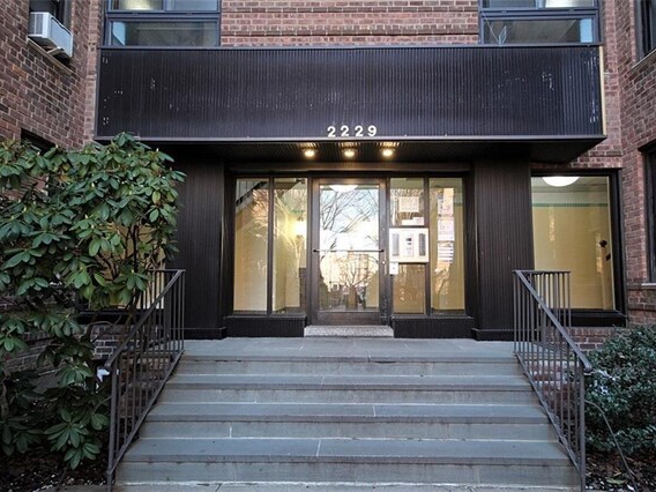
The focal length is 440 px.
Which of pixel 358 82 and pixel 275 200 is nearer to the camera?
pixel 358 82

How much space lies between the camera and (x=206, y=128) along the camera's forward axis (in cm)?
530

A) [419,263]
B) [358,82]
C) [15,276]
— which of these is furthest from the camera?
[419,263]

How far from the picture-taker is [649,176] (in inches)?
219

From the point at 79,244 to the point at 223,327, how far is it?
2830 mm

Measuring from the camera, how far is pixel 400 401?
408cm

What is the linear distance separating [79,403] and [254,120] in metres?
3.42

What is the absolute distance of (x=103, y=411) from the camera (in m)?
3.77

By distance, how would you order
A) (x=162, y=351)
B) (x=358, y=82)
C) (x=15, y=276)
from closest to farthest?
(x=15, y=276)
(x=162, y=351)
(x=358, y=82)

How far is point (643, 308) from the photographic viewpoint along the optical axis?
544cm

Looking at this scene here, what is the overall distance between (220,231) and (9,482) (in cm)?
332

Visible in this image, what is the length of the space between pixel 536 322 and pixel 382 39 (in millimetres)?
4166

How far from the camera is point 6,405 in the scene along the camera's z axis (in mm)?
3996

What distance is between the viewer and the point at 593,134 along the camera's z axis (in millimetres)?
5012

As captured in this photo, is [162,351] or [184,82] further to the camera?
[184,82]

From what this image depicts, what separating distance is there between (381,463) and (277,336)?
2.87m

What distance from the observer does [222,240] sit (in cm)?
596

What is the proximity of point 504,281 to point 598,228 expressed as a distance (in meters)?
1.77

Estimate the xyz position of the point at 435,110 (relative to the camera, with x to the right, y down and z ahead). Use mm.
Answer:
(1283, -1609, 5159)

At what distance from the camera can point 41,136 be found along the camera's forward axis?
17.4 feet

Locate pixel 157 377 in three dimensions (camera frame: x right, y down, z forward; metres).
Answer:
(-1.62, 1.25, 4.24)

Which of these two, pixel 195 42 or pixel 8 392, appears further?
pixel 195 42

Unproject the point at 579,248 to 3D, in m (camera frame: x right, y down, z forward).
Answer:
(3.61, 0.04, 6.17)
